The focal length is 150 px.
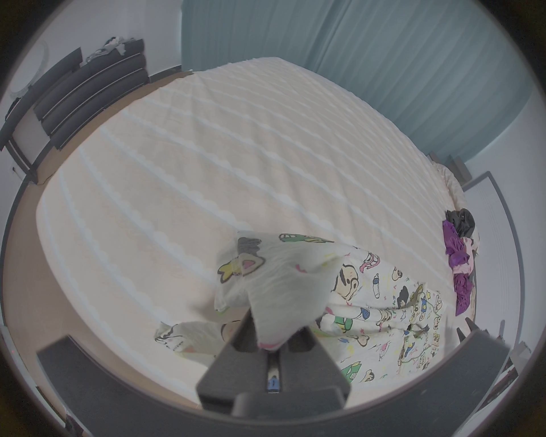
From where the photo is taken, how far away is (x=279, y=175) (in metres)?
0.255

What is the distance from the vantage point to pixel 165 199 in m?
0.187

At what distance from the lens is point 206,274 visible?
16.6 centimetres

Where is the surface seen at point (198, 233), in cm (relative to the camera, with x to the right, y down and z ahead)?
(-9.7, 2.0, 18.2)

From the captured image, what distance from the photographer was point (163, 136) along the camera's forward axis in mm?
228

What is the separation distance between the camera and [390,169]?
40.3cm

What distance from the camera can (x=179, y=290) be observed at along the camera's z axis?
0.149 m

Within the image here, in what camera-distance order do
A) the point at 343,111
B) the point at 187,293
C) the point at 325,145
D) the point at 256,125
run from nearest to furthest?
the point at 187,293 < the point at 256,125 < the point at 325,145 < the point at 343,111

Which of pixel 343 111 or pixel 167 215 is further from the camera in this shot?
pixel 343 111

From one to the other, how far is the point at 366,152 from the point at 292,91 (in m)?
0.350

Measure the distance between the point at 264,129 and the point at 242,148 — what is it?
0.286 feet

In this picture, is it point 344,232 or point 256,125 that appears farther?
point 256,125

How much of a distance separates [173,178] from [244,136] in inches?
6.36

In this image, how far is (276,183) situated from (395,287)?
28.8 cm

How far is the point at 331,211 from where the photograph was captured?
0.256 meters

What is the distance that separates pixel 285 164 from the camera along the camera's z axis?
26.9 cm

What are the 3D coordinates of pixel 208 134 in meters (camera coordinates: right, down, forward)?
(-0.126, -0.167, 0.254)

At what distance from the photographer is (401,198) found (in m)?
0.356

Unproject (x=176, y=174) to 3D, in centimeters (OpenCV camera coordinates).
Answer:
(-15.4, -7.1, 20.5)

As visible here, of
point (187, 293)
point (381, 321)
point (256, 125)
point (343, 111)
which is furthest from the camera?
point (343, 111)

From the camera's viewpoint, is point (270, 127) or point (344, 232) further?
point (270, 127)

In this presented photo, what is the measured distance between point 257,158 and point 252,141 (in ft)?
0.156

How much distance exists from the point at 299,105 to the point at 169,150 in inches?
15.87
